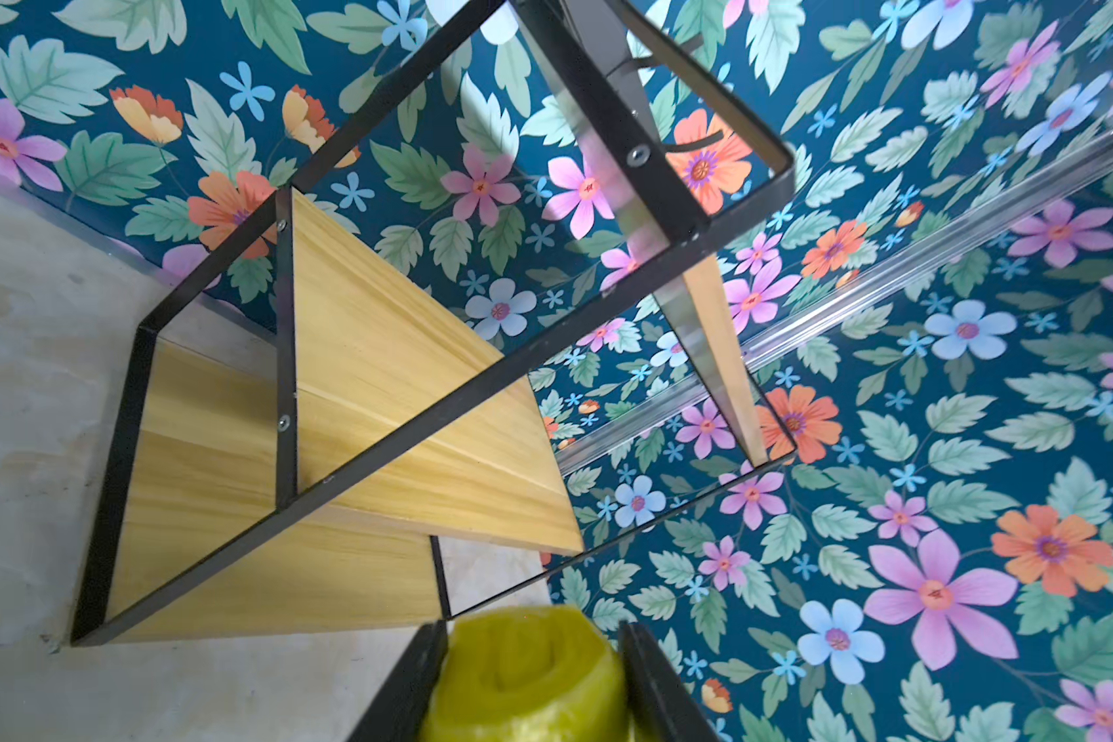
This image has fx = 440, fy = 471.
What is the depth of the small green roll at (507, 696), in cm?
7.9
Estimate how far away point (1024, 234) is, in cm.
62.5
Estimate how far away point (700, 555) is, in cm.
68.2
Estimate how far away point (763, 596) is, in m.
0.623
